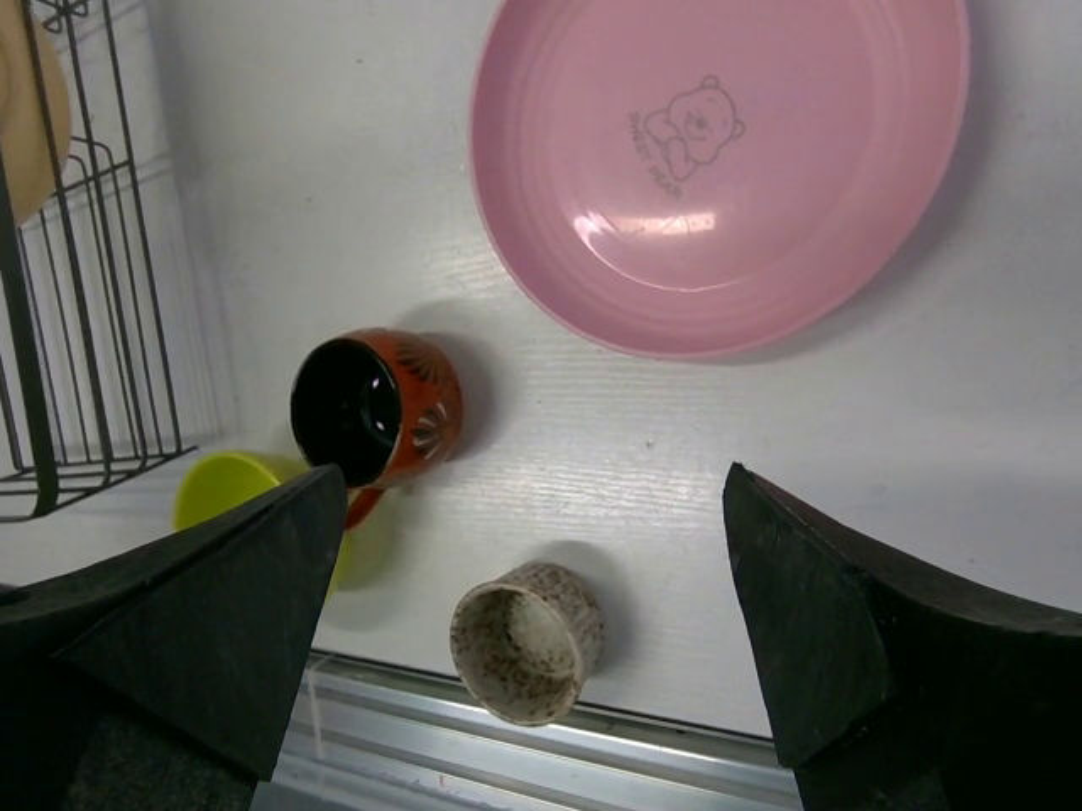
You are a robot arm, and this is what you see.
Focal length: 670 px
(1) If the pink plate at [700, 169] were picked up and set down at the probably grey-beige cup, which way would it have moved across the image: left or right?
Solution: left
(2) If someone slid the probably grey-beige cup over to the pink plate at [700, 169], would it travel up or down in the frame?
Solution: up
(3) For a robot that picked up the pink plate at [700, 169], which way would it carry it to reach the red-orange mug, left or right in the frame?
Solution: left
